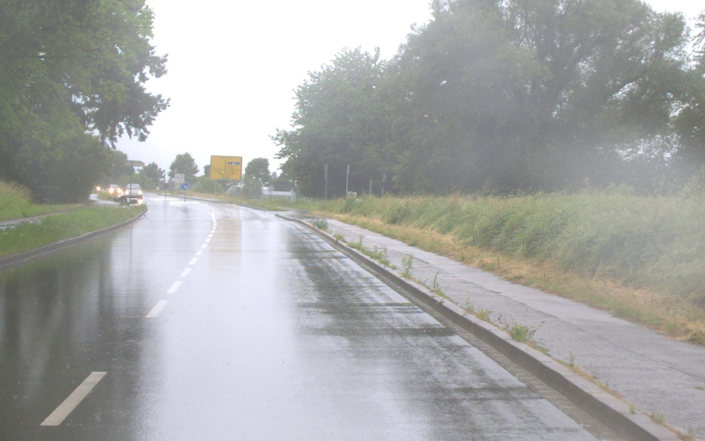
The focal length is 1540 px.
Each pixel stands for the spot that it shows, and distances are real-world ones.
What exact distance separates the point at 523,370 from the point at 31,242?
22.4 m

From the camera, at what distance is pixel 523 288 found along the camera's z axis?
23.9m

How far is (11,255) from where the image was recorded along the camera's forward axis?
31.4 m

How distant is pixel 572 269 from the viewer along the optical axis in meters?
26.0

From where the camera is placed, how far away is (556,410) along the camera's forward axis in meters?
11.2

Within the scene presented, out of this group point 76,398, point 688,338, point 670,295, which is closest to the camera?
point 76,398

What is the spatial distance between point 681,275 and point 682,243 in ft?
6.99

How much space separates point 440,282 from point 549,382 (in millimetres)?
11459

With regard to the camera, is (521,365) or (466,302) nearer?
(521,365)

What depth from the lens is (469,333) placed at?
17.7 meters

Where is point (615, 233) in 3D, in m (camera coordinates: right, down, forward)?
(4.20, 0.20, 24.66)

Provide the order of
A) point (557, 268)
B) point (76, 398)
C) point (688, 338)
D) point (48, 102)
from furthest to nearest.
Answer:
point (48, 102), point (557, 268), point (688, 338), point (76, 398)

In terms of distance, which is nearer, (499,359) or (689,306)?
(499,359)

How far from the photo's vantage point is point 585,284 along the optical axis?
943 inches

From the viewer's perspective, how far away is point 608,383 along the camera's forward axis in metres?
11.7

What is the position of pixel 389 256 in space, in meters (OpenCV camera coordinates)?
(0.78, 0.77, 32.91)

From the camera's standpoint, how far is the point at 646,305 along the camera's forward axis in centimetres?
1883

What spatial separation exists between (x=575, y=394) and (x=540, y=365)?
1639mm

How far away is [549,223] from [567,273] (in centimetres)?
547

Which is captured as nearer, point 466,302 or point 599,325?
point 599,325

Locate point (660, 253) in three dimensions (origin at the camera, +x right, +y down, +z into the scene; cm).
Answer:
(454, 48, 2283)

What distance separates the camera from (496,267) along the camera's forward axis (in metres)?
29.2

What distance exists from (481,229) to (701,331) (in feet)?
81.9
